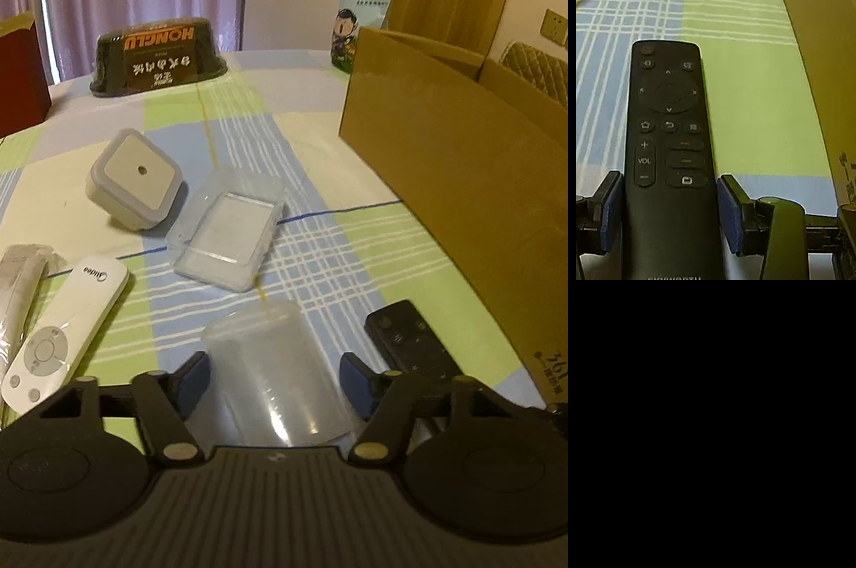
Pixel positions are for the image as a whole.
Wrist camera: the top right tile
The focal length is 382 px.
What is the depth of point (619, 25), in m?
0.25
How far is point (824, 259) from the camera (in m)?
0.14
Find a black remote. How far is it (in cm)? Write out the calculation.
Location: (666, 146)
Edge pixels: (624, 164), (714, 164)
Size in pixels = 714 - 624 = 90 px
Physical size ≈ 3.5 cm
Distance = focal length * physical size / size in pixels = 382 * 3.5 / 90 = 14.9 cm
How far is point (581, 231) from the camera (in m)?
0.09
